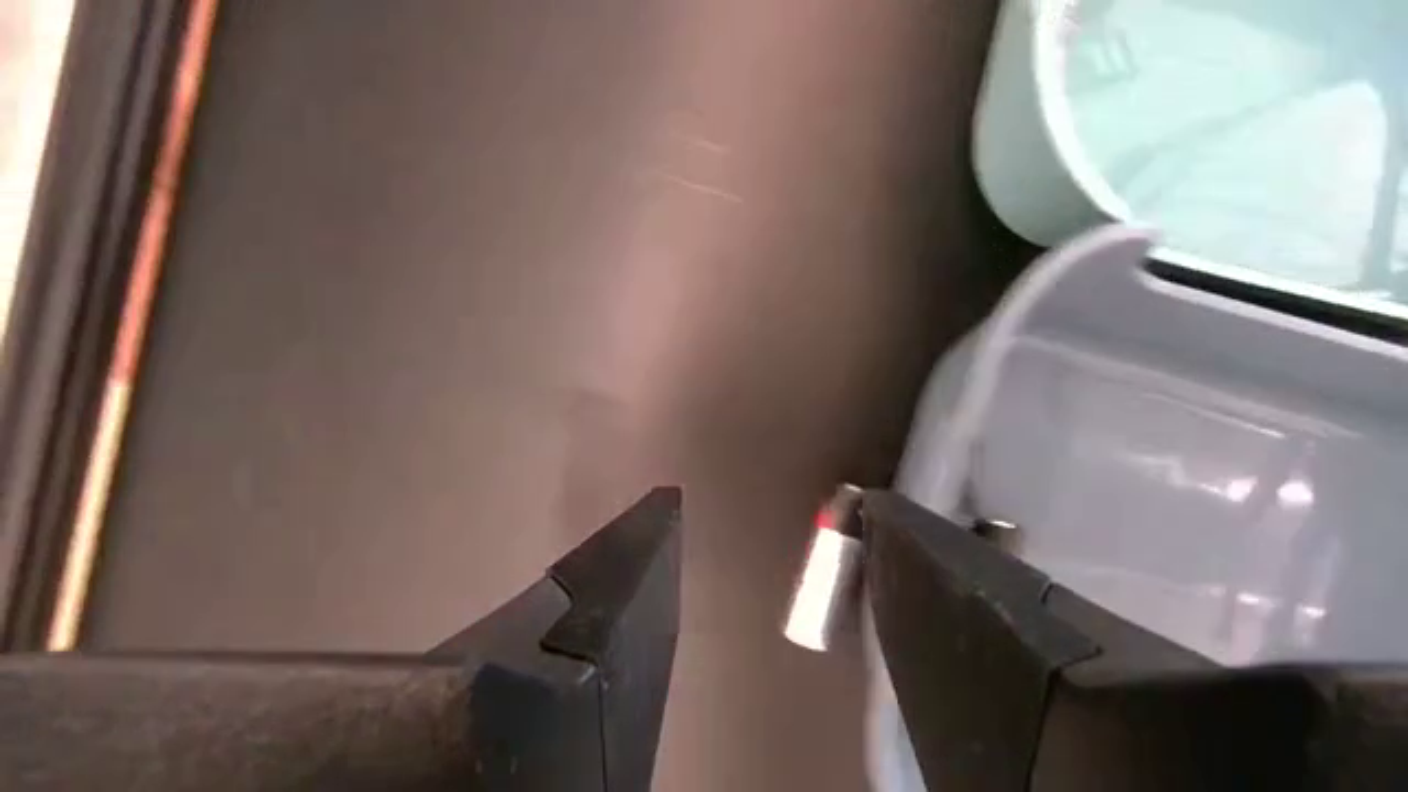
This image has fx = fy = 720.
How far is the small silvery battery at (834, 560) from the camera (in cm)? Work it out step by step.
Actual span ≈ 5.5 cm
Endpoints: (809, 649), (856, 486)
Apparent span = sqrt((856 - 809)^2 + (649 - 486)^2) = 170 px
Depth = focal length * actual span / apparent span = 720 * 5.5 / 170 = 23.3 cm
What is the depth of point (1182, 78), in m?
0.22
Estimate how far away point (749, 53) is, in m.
0.22
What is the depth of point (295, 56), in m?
0.23
